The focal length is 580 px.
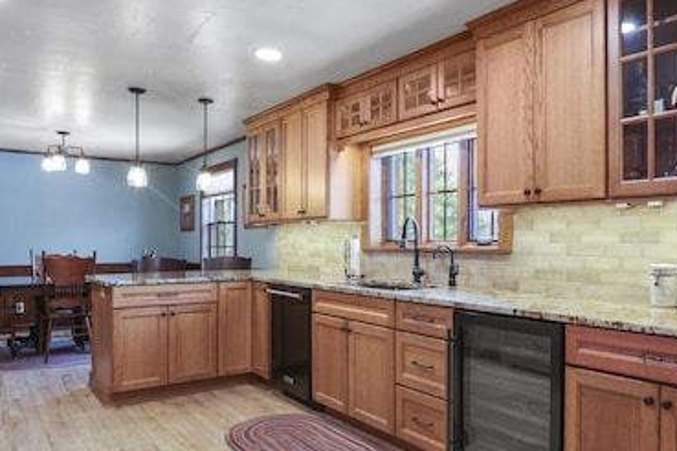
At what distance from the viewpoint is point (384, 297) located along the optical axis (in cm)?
318

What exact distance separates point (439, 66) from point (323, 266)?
2.23 m

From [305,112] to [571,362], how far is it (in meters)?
3.25

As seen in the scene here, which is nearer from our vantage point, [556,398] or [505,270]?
[556,398]

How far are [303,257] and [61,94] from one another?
94.2 inches

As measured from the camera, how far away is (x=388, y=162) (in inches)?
174

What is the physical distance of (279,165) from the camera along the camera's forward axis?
16.9 feet

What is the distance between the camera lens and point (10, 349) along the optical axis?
6.37 meters

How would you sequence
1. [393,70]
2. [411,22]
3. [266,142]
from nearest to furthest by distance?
[411,22] < [393,70] < [266,142]

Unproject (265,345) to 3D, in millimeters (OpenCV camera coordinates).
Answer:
(-541, 920, 4490)

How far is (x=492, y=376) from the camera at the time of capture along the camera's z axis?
8.17 feet

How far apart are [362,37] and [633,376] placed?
2.41 metres

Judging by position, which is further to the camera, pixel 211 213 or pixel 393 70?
pixel 211 213

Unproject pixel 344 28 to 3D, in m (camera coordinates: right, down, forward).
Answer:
(0.04, -1.11, 3.31)

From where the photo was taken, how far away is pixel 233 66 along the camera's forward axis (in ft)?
13.5

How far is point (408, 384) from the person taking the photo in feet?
9.88

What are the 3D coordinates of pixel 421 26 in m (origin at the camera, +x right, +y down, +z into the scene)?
(0.47, -1.11, 3.23)

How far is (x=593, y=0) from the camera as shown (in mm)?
2494

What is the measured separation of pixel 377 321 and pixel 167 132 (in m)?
4.24

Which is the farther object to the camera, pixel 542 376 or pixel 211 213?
pixel 211 213

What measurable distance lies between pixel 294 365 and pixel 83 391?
5.80 ft

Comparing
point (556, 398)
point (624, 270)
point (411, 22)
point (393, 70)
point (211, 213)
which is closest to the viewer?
point (556, 398)

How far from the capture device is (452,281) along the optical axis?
141 inches
